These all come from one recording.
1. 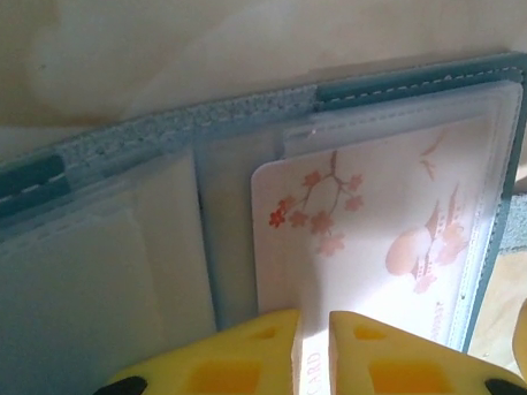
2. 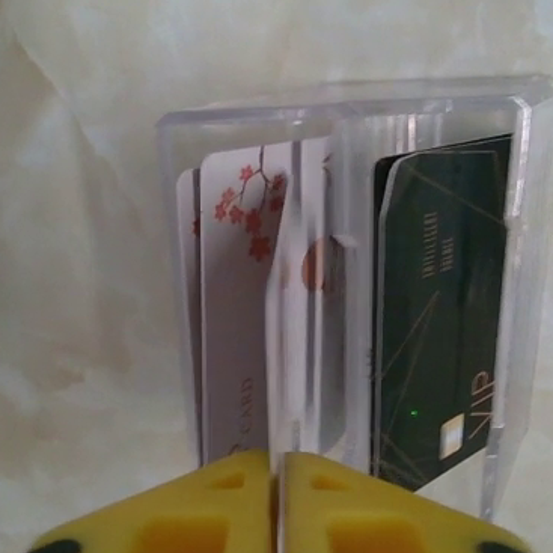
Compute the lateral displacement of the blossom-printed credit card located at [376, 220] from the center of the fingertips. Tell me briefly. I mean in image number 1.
Estimate: 0.013 m right.
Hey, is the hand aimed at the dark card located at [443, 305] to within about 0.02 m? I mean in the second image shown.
No.
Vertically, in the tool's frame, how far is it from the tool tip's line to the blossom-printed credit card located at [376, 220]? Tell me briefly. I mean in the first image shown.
A correction of 0.021 m up.
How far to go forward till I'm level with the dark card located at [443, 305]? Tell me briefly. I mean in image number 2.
Around 0.050 m to go.
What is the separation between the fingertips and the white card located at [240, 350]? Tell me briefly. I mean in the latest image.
Distance is 0.032 m.
